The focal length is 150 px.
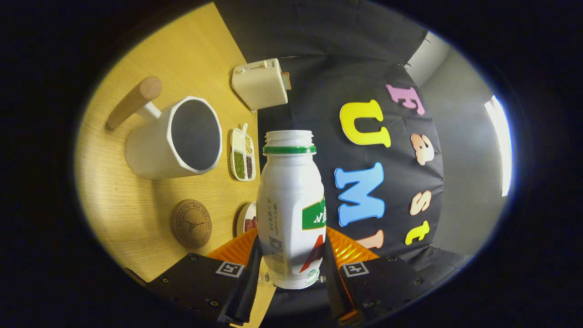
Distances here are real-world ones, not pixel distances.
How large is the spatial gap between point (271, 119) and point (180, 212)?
76.1 cm

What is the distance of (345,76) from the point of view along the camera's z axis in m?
0.816

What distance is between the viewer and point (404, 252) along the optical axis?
2.117 feet

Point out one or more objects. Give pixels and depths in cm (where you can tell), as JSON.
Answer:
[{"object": "cream toaster", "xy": [260, 84], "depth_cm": 42.1}, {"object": "round cork coaster", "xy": [191, 223], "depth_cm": 18.8}, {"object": "white plastic bottle", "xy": [291, 200], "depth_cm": 9.0}, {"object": "wooden table", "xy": [136, 214]}, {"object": "white faceted cup", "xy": [175, 139]}]

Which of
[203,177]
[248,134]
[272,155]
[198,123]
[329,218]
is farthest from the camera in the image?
[329,218]

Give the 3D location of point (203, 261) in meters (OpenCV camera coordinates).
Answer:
(-0.057, 0.065, 0.062)

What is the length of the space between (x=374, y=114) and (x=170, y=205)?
102.7 cm

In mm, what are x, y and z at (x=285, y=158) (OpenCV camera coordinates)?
(-6, -8, 95)

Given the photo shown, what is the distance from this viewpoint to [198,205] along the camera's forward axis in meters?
0.224

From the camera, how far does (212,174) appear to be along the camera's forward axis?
0.298 m

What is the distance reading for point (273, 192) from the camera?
0.094 m

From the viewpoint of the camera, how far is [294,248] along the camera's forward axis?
0.308 feet

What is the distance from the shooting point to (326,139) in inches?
30.60

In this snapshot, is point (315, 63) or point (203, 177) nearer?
point (203, 177)

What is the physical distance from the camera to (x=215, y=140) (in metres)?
0.151

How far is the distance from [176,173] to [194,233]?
15.3cm

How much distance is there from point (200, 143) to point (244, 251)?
0.451 ft

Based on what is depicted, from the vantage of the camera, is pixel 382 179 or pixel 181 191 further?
pixel 382 179
